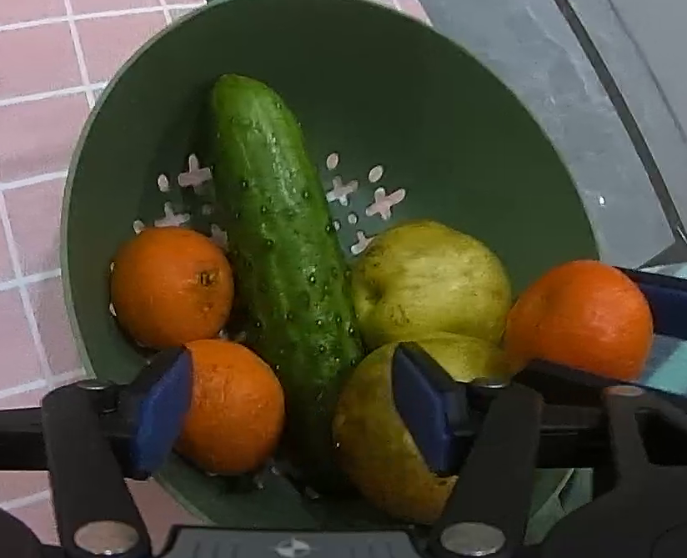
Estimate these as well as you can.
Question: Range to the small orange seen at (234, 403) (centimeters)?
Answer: 18.5 centimeters.

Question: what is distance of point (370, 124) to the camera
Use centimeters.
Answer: Somewhere near 26.7 centimeters.

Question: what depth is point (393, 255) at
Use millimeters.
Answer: The depth is 221 millimeters.

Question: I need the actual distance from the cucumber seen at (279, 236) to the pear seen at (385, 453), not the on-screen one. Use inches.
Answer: About 3.1 inches apart.

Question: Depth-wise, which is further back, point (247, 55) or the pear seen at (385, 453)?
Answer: Point (247, 55) lies farther out.

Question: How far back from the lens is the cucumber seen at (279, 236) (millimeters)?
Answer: The cucumber seen at (279, 236) sits about 208 millimeters away.

